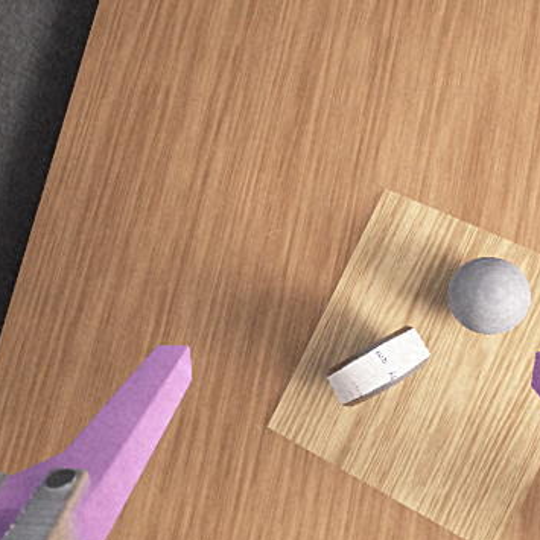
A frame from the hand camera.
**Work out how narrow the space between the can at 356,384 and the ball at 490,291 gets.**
3.6 cm

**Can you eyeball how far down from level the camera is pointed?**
74°

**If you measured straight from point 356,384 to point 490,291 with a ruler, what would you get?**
12.9 cm

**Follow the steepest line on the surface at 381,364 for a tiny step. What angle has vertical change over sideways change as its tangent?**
5°

